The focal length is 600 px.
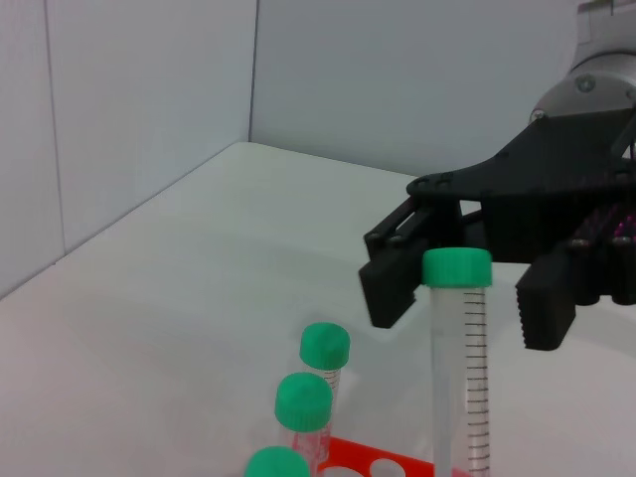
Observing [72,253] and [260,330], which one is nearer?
[260,330]

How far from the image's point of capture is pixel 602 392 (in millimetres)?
435

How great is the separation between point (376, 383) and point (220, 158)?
41.4 cm

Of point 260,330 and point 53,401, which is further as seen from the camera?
point 260,330

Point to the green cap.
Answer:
(457,268)

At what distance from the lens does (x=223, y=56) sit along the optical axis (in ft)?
2.256

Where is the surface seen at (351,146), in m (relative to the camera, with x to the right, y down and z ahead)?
(0.052, -0.124, 0.789)

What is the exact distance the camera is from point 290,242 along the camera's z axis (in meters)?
0.573

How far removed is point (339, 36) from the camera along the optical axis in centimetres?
73.3

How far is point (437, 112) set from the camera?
2.428ft

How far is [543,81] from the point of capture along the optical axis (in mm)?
694

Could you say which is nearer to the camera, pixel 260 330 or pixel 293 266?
pixel 260 330

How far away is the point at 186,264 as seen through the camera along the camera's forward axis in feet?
1.692

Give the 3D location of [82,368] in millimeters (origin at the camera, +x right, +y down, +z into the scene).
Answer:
(-146, 81, 390)

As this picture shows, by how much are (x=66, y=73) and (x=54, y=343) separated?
19.7cm

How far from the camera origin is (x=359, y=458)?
0.282 m

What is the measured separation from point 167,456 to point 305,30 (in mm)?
557

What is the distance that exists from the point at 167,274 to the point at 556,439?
1.019ft
